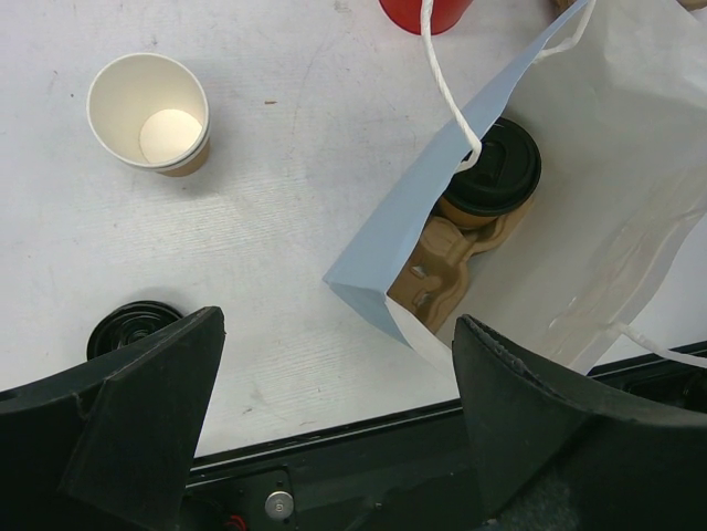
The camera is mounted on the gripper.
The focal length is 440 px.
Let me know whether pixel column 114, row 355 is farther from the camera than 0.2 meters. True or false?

False.

